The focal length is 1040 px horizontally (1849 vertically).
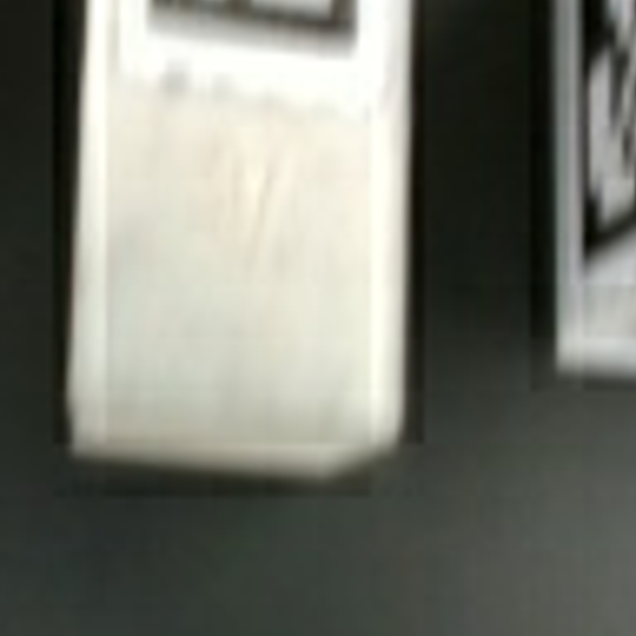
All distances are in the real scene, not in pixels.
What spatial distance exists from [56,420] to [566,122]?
0.212ft

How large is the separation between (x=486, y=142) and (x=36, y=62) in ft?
0.182

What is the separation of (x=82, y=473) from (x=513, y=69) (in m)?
0.060

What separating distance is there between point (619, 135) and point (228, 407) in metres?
0.052

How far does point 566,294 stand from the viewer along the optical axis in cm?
13.2

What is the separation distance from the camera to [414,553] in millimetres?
127

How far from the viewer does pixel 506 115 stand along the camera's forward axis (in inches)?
5.29

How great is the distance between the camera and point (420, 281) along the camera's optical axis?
5.13 inches

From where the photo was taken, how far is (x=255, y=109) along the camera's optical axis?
0.306ft

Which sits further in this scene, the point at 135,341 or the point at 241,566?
the point at 241,566

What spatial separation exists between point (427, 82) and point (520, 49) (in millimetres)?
12

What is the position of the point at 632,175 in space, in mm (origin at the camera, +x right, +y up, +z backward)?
(33, 9, -118)

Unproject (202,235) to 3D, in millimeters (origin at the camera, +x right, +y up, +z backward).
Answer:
(-10, 4, -91)

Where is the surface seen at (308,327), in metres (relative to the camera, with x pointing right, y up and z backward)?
(-0.001, 0.000, -0.092)

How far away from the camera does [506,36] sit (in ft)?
0.443

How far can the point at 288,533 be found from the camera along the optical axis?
124mm

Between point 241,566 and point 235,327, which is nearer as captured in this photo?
point 235,327

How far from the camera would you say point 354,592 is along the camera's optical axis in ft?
0.411

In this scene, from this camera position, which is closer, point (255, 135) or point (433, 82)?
point (255, 135)

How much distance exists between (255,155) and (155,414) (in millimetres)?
16

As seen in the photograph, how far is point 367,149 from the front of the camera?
0.095m
